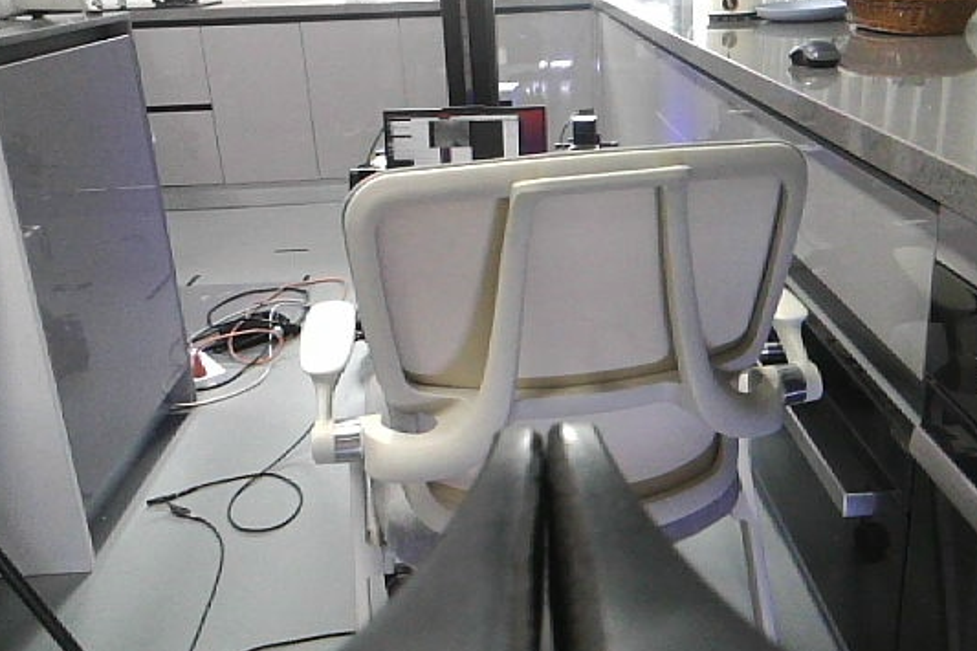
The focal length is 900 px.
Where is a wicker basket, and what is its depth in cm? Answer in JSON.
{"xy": [900, 15], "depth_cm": 172.9}
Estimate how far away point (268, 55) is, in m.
3.870
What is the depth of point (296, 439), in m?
2.058
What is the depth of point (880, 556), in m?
1.080
